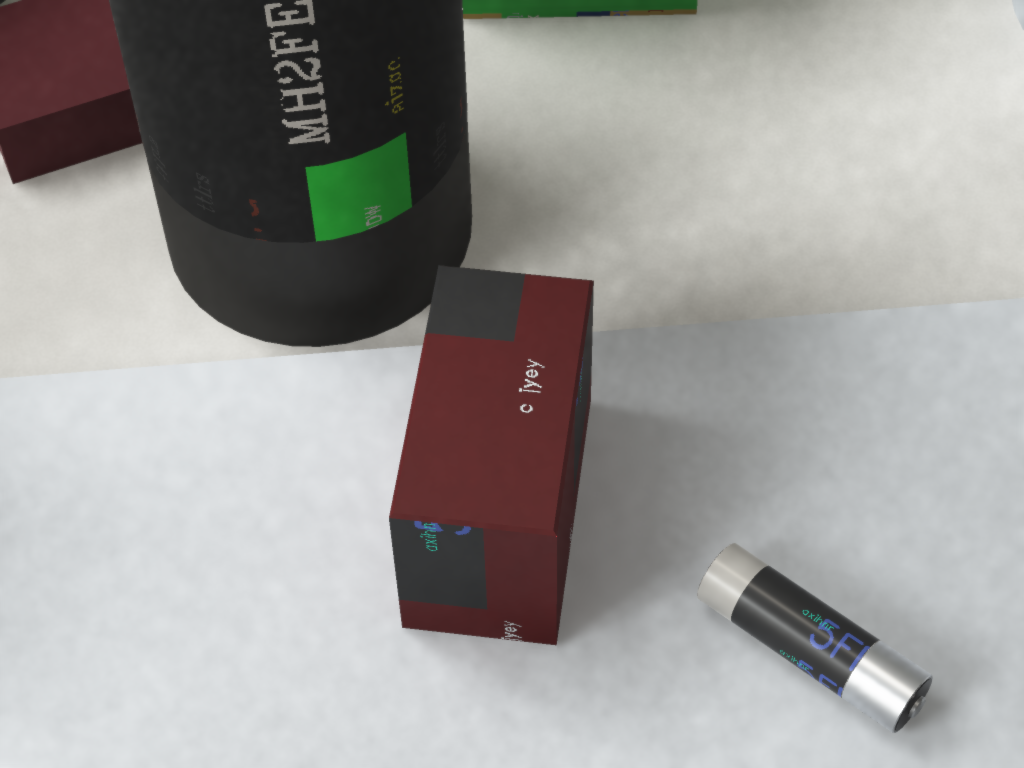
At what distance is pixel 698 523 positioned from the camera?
0.474m

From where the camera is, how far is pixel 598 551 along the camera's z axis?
0.470 m

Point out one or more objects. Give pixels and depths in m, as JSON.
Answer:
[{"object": "box", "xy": [493, 455], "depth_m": 0.430}]

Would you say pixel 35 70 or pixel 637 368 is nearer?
pixel 637 368

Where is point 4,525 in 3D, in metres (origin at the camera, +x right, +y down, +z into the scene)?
(-0.112, 0.031, 0.477)

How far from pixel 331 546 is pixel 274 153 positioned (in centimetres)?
8.6

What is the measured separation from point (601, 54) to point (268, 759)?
0.220 meters

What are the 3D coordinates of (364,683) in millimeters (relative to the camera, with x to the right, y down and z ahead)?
(-31, 63, 453)

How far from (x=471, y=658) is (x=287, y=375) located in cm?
8.5

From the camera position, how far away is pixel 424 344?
0.446 meters

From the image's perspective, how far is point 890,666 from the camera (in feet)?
1.435

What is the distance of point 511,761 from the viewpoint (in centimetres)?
44.2

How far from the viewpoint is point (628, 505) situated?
477 millimetres

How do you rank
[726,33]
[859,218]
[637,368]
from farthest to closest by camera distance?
[726,33] → [859,218] → [637,368]

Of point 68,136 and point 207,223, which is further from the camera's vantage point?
point 68,136

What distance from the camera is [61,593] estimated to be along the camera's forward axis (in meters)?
0.467

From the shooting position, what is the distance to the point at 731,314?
1.709 feet

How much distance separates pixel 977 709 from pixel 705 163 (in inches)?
6.53
